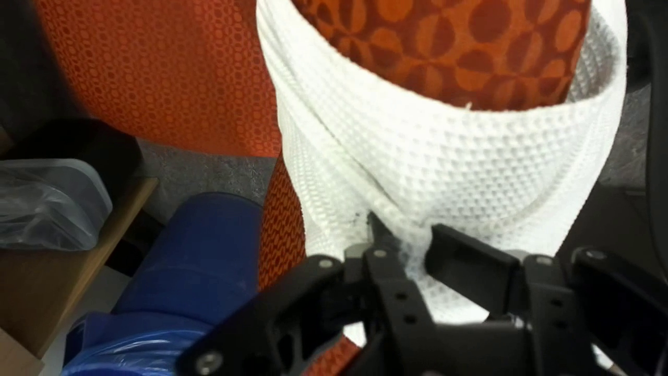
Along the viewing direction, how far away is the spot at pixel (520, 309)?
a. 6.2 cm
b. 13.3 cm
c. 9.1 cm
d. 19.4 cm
c
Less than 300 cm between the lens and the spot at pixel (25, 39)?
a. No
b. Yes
b
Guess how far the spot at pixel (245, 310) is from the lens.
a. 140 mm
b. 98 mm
b
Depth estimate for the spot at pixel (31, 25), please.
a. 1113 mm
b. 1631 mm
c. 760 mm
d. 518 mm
a
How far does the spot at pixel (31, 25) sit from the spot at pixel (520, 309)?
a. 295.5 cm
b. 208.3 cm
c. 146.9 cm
c
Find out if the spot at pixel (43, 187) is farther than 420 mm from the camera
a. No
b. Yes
b
